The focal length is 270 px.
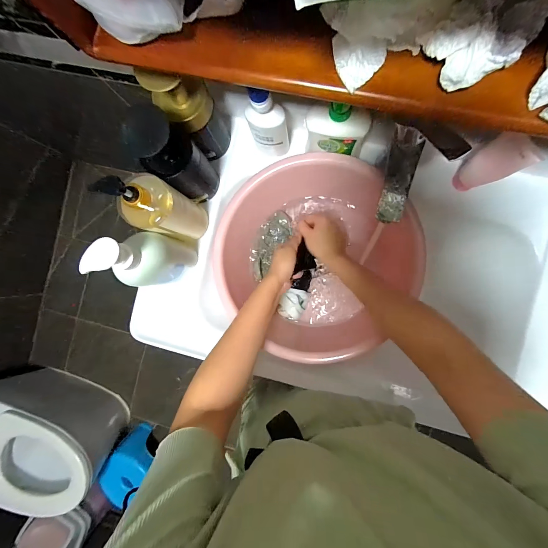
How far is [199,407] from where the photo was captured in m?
0.33

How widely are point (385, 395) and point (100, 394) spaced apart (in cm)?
154.9

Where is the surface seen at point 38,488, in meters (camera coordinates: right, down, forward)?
(-1.080, 0.984, 1.262)

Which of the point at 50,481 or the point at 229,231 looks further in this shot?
the point at 50,481

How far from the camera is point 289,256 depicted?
0.45 m

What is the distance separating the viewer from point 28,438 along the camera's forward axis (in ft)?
3.97

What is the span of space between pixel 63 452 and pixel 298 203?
1.65 meters

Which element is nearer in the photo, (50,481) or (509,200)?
(509,200)

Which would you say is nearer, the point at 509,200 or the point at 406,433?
the point at 406,433

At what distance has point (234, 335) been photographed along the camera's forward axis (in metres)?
0.38

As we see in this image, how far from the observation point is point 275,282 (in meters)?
0.41

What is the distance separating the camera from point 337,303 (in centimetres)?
57.3

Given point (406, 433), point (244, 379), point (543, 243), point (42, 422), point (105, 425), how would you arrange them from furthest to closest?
point (105, 425)
point (42, 422)
point (543, 243)
point (244, 379)
point (406, 433)

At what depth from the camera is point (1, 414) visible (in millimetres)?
1075

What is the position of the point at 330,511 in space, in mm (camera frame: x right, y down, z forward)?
(42, 178, 205)

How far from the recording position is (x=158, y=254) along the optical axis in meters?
0.40

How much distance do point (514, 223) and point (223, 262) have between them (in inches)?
21.43

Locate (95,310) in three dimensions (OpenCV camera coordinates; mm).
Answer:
(-962, 198, 1477)

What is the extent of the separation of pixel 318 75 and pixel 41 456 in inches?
71.55

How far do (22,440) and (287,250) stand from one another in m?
1.54

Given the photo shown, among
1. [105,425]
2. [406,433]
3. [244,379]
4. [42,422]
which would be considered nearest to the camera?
[406,433]

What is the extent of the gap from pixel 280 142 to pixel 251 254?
8.89 inches

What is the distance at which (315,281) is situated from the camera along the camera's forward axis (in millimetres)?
578
